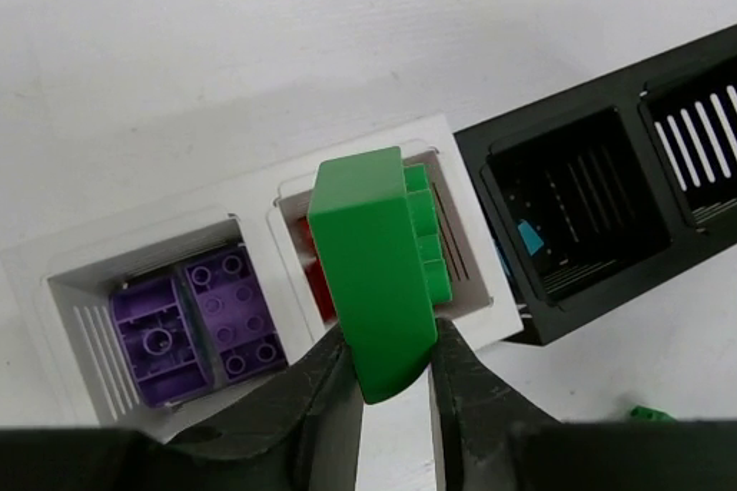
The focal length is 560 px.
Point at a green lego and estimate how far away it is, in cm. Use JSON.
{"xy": [372, 216], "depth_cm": 10.5}
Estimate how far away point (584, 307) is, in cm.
26.4
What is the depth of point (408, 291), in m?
0.113
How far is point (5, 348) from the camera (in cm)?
31.8
